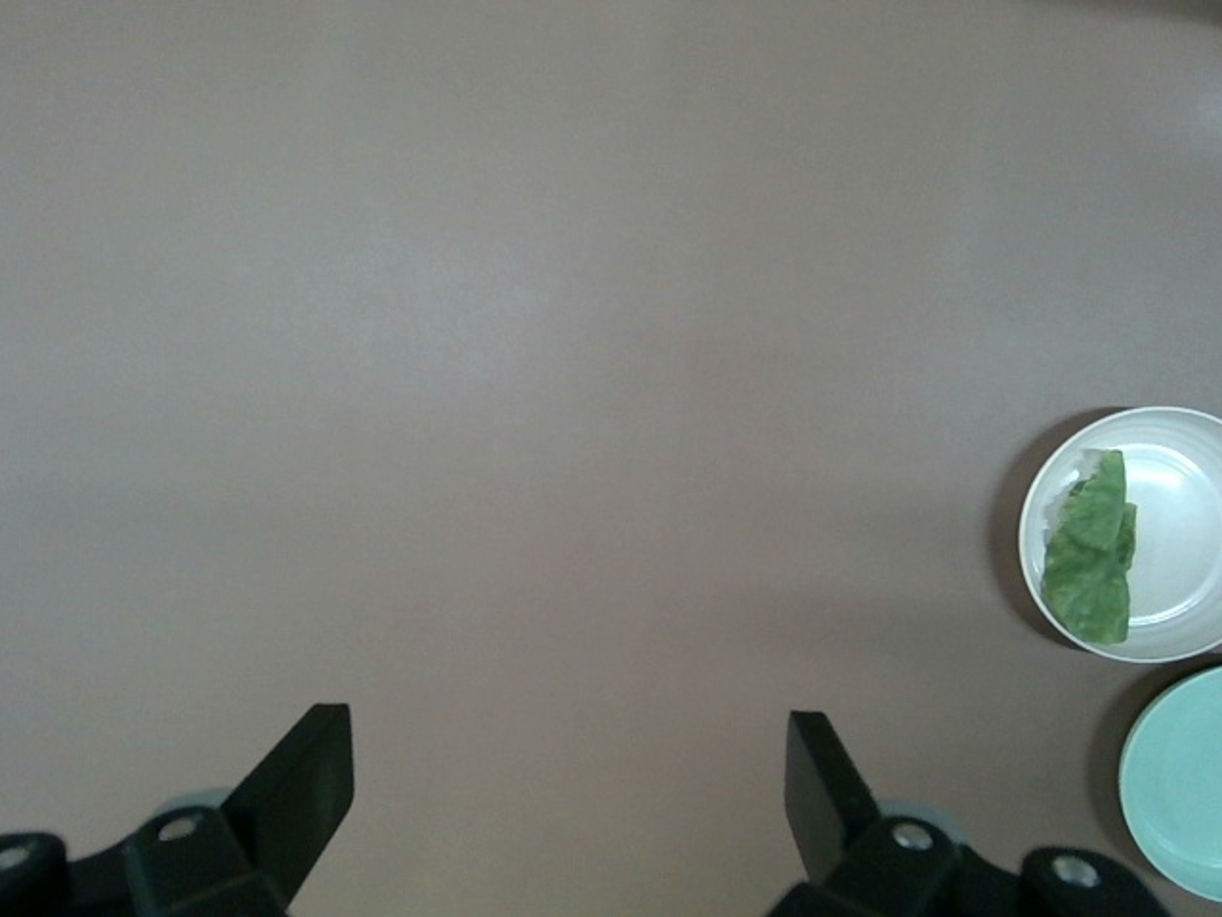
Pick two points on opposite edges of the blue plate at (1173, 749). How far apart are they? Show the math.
Real size ≈ 14.8 cm
Edge pixels: (1170, 690), (1170, 877)
Size in the image = 877 − 690 = 187 px
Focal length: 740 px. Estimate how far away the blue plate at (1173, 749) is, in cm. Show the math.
Distance = focal length × real size / size in the image = 740 × 14.8 / 187 = 58.6 cm
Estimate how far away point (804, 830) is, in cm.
13.5
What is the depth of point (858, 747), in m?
0.608
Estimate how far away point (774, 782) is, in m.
0.615
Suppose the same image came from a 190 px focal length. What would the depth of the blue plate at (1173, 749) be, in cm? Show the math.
Distance = focal length × real size / size in the image = 190 × 14.8 / 187 = 15.0 cm
